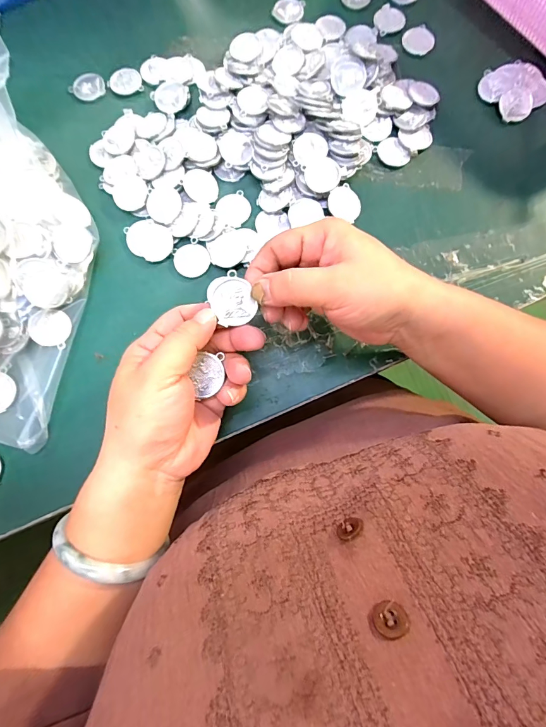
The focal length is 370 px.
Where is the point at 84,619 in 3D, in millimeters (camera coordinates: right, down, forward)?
(-104, 141, 205)

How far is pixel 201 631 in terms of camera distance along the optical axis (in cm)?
15.3

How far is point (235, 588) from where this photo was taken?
0.536 feet

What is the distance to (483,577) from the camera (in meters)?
0.146

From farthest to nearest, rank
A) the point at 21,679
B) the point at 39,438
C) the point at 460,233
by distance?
the point at 460,233 → the point at 39,438 → the point at 21,679

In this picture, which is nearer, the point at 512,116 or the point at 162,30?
the point at 512,116

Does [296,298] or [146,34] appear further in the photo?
[146,34]

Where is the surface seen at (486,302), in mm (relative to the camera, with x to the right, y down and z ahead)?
(136, -39, 236)

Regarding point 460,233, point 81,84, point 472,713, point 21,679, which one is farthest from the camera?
point 81,84

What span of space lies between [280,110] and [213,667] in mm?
380

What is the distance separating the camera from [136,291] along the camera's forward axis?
306 mm

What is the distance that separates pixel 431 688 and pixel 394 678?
0.041 ft

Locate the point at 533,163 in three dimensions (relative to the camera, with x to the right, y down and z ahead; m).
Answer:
(0.228, -0.175, 0.326)

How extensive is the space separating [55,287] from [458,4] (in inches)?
18.07

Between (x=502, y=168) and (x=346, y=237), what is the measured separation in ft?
0.706

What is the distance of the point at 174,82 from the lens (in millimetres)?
344

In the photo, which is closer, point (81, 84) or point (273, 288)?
point (273, 288)

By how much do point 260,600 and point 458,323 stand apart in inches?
7.20

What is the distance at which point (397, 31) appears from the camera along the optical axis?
1.158ft

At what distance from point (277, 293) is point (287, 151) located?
0.167 m

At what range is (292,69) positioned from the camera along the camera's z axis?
13.35 inches

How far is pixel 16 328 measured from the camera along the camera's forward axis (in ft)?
0.942

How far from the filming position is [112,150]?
1.079 feet
